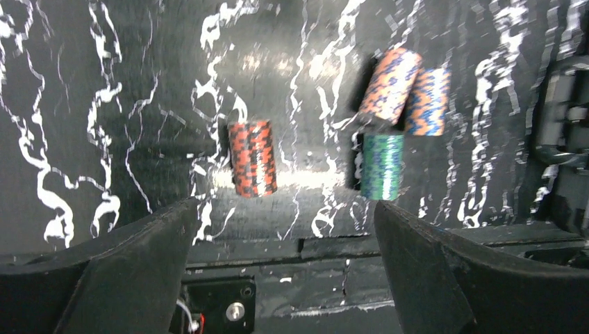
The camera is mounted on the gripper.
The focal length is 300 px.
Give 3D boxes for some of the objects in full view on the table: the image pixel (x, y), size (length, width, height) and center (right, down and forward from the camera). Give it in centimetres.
- orange patterned cylinder: [389, 89], [6.9, 3.5, 4.0], [9.0, -8.3, 30.8] cm
- orange patterned cylinder: [427, 102], [6.6, 3.3, 4.0], [13.5, -6.9, 32.5] cm

